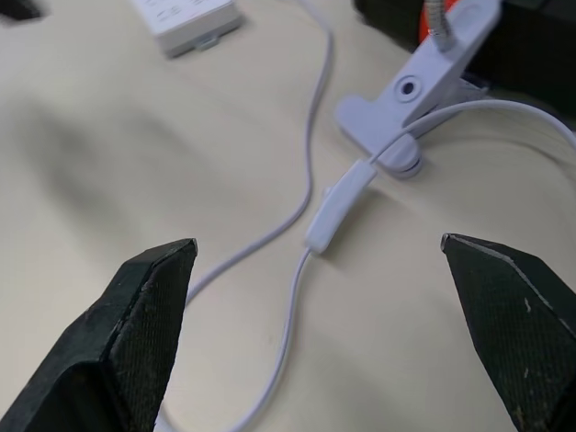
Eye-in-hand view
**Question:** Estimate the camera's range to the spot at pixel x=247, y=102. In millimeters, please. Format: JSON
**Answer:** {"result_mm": 297}

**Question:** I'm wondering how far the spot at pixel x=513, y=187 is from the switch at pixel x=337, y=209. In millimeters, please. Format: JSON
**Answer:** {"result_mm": 105}

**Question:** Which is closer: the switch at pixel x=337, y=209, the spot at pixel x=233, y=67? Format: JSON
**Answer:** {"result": "switch at pixel x=337, y=209"}

